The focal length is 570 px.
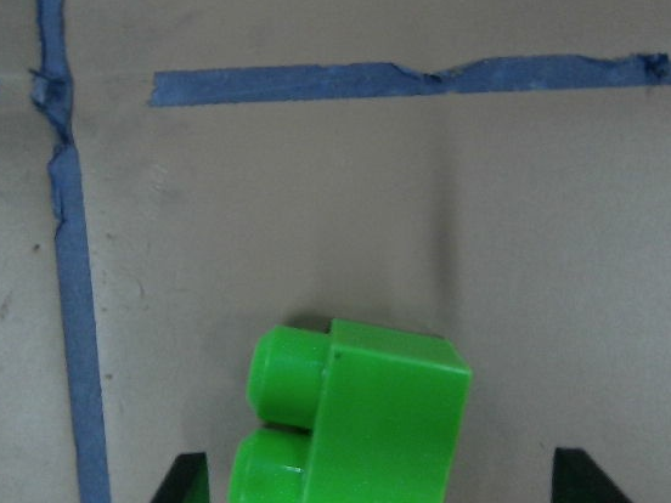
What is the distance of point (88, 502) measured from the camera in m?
0.184

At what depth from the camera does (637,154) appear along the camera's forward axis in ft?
0.562

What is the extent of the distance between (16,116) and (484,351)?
6.31 inches

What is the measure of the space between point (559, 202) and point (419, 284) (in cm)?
4.9

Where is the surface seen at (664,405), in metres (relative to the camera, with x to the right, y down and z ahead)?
(0.105, 0.049, 0.180)

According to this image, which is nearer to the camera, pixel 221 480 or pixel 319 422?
pixel 319 422

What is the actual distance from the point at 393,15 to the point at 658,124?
0.086m

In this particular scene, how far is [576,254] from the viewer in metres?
0.175

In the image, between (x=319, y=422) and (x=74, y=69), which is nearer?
(x=319, y=422)

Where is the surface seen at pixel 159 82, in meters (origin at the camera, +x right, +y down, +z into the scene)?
(-0.052, -0.050, 0.169)

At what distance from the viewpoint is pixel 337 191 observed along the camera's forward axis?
173mm

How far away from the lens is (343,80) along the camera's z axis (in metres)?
0.169

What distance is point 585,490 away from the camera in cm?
12.5

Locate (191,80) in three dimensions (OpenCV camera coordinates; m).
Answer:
(-0.043, -0.051, 0.169)

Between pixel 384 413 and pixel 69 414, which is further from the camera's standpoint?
pixel 69 414

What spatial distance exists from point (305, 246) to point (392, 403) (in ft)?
0.182

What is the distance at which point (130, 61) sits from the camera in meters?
0.169

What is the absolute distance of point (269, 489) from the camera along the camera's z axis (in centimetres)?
15.4

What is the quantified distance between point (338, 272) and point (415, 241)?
2.6 cm

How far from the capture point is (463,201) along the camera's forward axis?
173mm

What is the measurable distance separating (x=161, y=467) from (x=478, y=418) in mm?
104
